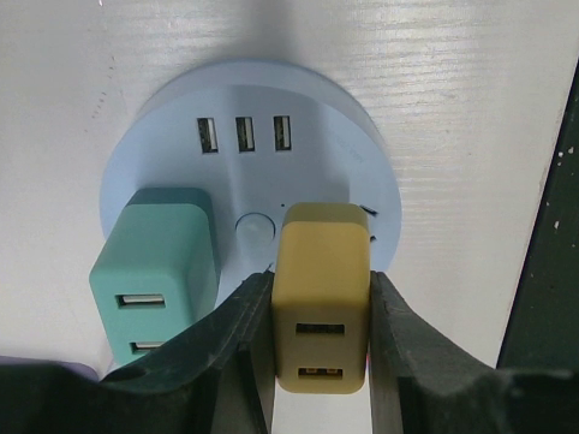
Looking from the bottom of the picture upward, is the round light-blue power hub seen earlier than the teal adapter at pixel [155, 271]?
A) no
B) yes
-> A
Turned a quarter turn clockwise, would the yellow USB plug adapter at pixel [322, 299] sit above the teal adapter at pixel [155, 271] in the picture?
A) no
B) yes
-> A
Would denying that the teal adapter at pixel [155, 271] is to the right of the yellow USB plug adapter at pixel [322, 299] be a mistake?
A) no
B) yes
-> A
